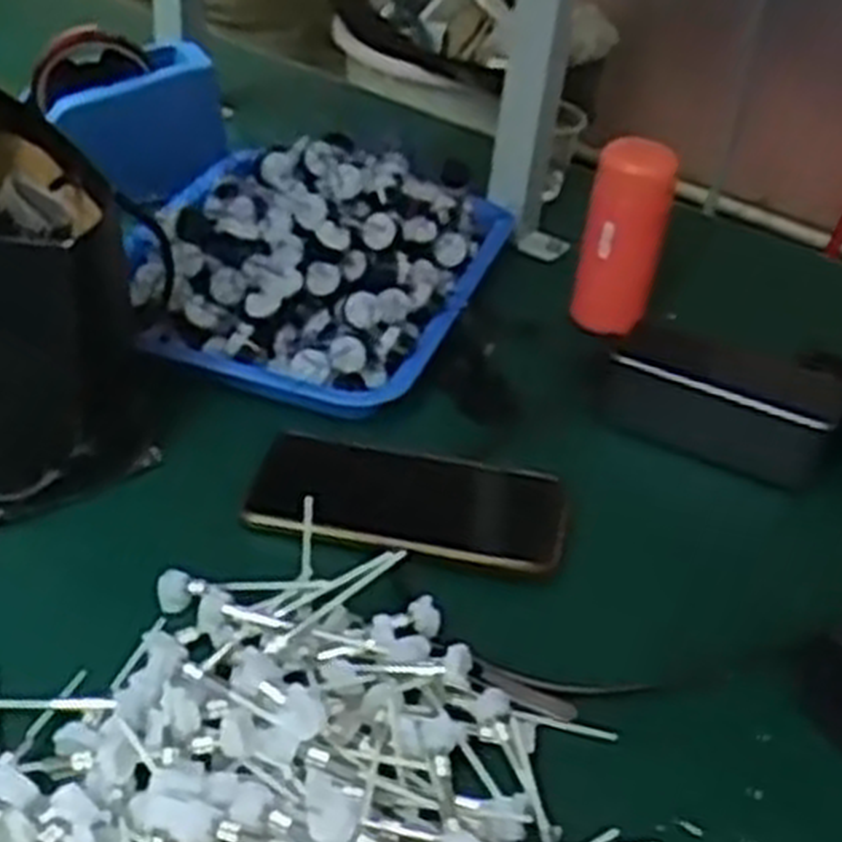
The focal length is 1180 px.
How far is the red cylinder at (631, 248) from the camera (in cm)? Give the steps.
Edges: (643, 137), (604, 335)
Actual span ≈ 12.9 cm
Span in pixels = √((643 − 604)² + (335 − 137)²) = 202 px
Depth = focal length × actual span / span in pixels = 1180 × 12.9 / 202 = 75.4 cm
